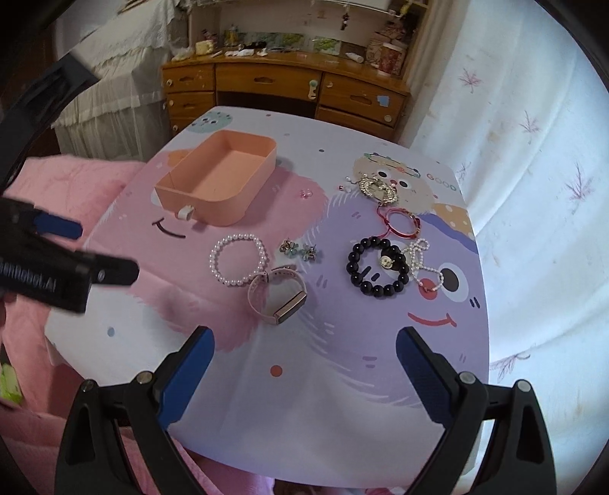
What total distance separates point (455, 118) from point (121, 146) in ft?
5.775

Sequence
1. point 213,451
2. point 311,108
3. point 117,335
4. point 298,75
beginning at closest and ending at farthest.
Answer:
point 213,451 → point 117,335 → point 298,75 → point 311,108

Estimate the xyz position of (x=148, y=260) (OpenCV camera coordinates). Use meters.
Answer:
(-0.210, -0.003, 0.261)

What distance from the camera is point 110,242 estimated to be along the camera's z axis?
263 millimetres

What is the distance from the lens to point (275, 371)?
0.220m

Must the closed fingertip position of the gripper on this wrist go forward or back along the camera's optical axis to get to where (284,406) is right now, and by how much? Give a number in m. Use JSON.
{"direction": "forward", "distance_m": 0.073}

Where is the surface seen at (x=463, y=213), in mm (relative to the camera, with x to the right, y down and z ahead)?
(333, -104, 401)

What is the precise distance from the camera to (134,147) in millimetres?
1039

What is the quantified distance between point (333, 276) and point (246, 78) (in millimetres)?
978

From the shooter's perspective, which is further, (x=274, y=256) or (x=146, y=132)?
(x=146, y=132)

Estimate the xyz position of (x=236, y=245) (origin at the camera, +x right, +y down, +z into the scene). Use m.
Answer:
(-0.088, -0.021, 0.290)

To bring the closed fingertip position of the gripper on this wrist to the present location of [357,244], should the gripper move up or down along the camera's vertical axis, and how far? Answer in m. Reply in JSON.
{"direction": "up", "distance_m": 0.060}

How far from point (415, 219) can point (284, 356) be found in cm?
29.0

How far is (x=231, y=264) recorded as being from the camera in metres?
0.276

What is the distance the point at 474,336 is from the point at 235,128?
603mm

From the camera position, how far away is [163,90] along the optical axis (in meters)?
0.853

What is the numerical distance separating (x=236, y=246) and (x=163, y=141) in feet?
4.372

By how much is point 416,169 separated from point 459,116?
0.225 meters

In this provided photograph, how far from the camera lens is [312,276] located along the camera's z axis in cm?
28.1

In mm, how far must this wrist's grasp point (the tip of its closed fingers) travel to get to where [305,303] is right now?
134

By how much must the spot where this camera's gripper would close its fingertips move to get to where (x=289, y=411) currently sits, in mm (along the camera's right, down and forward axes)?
(-18, 114, 71)

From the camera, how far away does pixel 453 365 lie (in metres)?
0.240

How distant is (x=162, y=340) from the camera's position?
8.49 inches

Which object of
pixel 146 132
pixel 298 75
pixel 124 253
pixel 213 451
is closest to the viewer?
pixel 213 451

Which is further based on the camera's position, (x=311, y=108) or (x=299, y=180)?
(x=311, y=108)

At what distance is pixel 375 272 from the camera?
29.7 cm

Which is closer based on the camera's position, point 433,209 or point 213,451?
point 213,451
